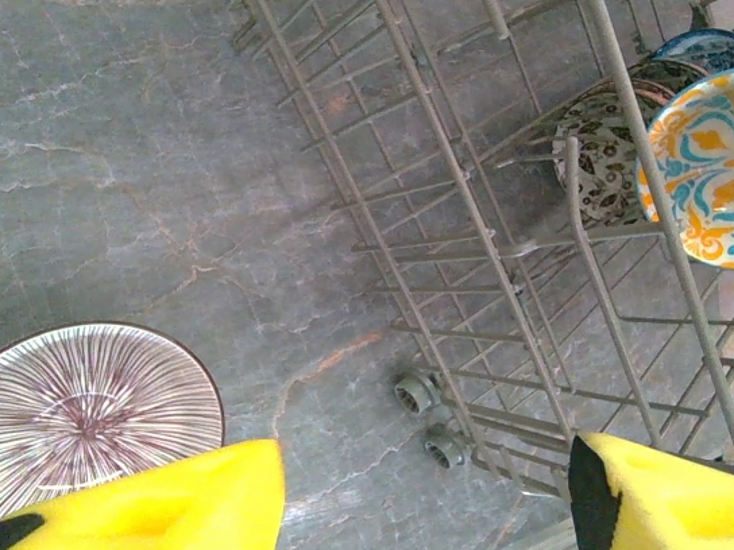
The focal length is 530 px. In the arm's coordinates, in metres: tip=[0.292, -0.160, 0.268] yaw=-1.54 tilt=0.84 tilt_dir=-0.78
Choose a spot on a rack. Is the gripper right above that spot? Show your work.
Rack: at (400, 136)
Spot straight below the gripper: (154, 368)
Gap right in the picture ≈ 0.175 m
Gap up in the picture ≈ 0.162 m
Picture right, in the arm's axes = (cos(yaw), sin(yaw)) = (cos(-1.54), sin(-1.54)) = (0.031, -1.000)
Picture up, in the arm's axes = (-sin(yaw), cos(yaw)) = (1.000, 0.031)
Move = gap right × picture right + gap up × picture up = 0.175 × (0.031, -1.000) + 0.162 × (1.000, 0.031) = (0.167, -0.170) m
New position = tip + move = (0.292, -0.160) + (0.167, -0.170) = (0.459, -0.330) m
Distance to move = √(0.167² + (-0.170)²) = 0.238 m
Lined up (within 0.02 m)? 0.238 ≥ 0.02, so no
